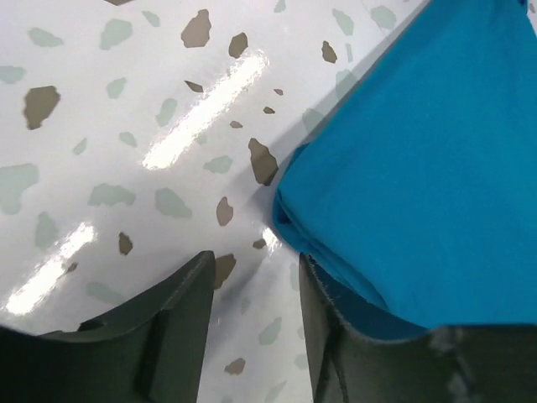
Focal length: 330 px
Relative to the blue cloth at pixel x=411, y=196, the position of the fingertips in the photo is lower.
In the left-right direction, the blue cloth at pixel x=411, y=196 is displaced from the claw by 9 cm to the right.
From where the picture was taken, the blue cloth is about 20 cm away.
